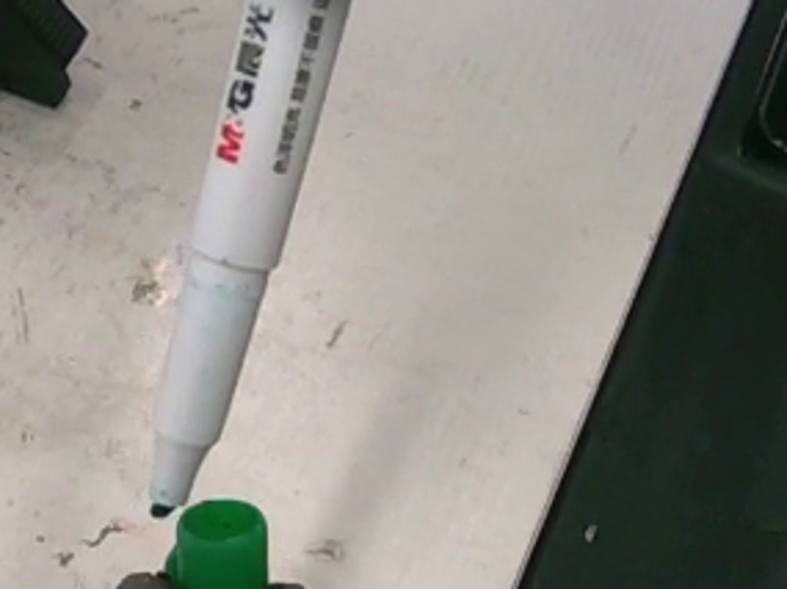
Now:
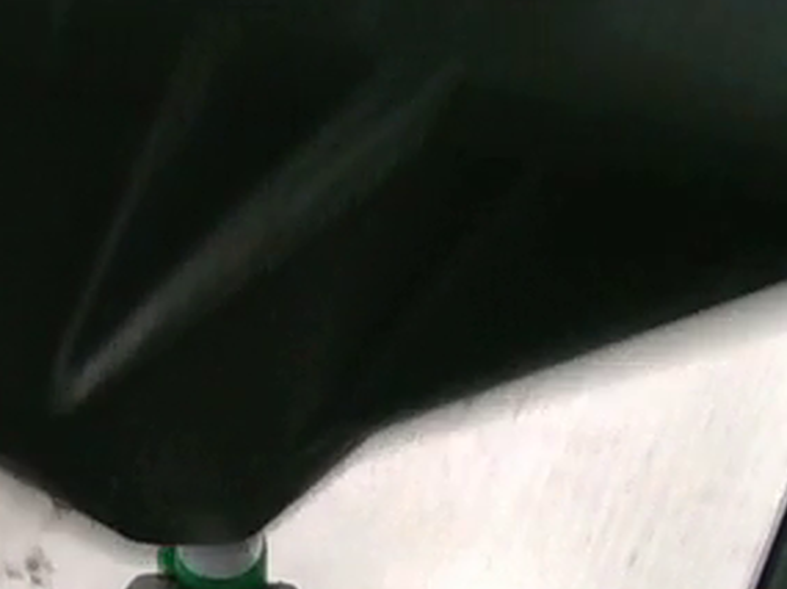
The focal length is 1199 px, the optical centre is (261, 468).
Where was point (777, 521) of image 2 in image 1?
[576, 432]
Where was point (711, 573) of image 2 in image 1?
[524, 473]
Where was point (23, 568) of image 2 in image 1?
out of view
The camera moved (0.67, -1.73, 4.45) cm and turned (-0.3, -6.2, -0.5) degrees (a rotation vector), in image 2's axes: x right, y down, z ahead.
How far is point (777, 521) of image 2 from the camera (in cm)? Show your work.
In image 1: (576, 432)
Lens distortion: small
Corrected for the turn = (576, 432) rotated by (0.3, 6.2, 0.5) degrees = (720, 428)
Shift in y = 428 - 521 = -93 px
Pixels from centre = 428 - 468 = -40 px
Depth = (focal length · move down - pixels from centre · move ahead) / shift = (1199 · (-1.73) - (-40) · 4.45) / (-93) = (-2074.27 - (-178)) / (-93) = -1896.27 / (-93) = 20.4 cm
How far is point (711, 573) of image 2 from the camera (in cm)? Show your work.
In image 1: (524, 473)
Lens distortion: small
Corrected for the turn = (524, 473) rotated by (0.3, 6.2, 0.5) degrees = (664, 470)
Shift in y = 470 - 573 = -103 px
Pixels from centre = 470 - 468 = 2 px
Depth = (focal length · move down - pixels from centre · move ahead) / shift = (1199 · (-1.73) - 2 · 4.45) / (-103) = (-2074.27 - 8.9) / (-103) = -2083.17 / (-103) = 20.2 cm
